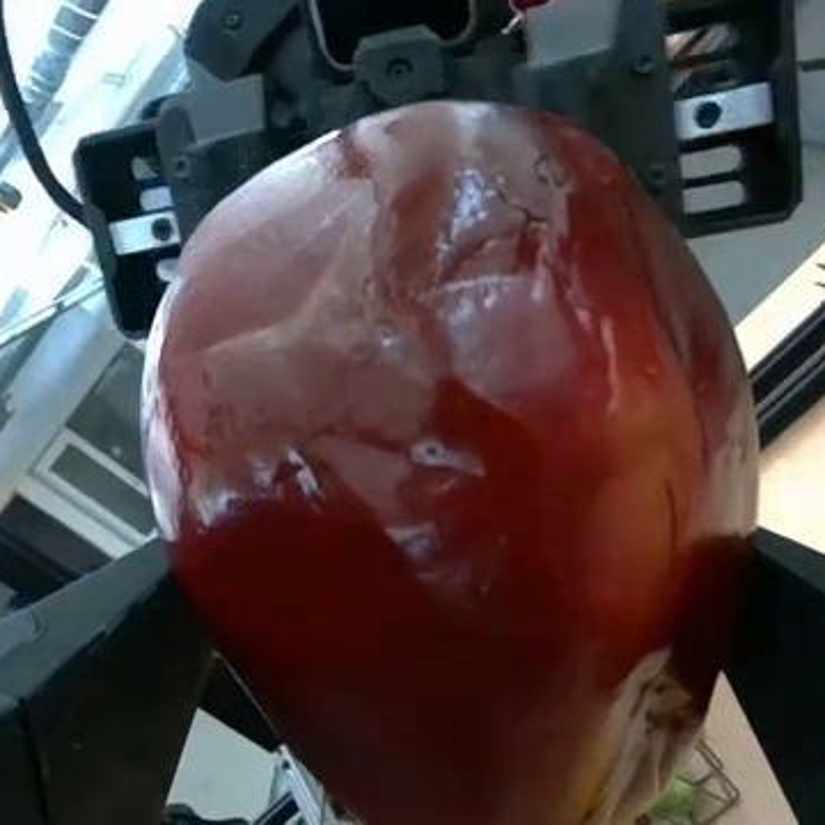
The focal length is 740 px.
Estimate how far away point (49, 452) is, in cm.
440.1
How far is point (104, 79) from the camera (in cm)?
380.2
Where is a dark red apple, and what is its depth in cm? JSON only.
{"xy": [454, 436], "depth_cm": 6.5}
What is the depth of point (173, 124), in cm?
18.2
